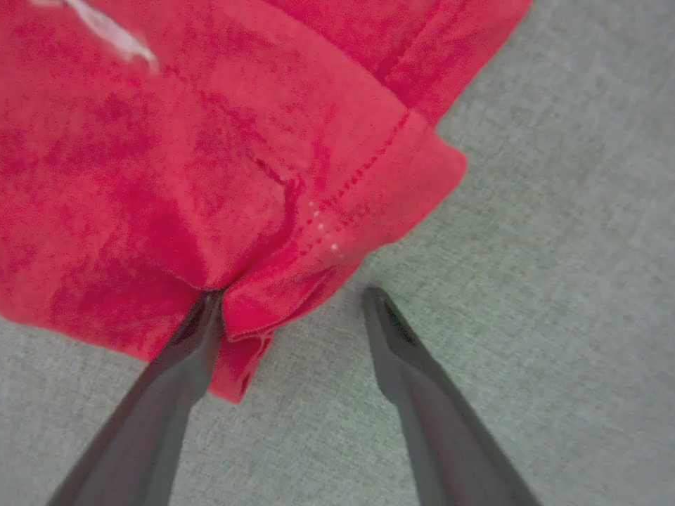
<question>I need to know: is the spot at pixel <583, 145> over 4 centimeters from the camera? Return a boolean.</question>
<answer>True</answer>
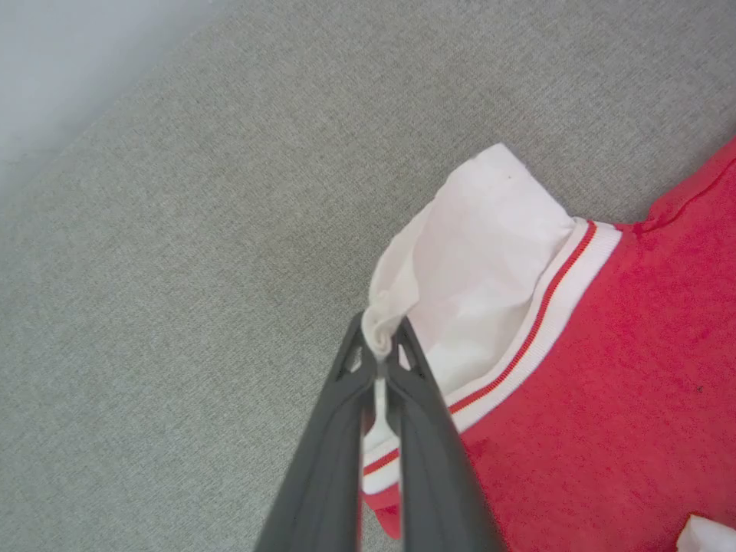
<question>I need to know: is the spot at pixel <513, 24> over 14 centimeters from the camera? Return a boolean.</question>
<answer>True</answer>
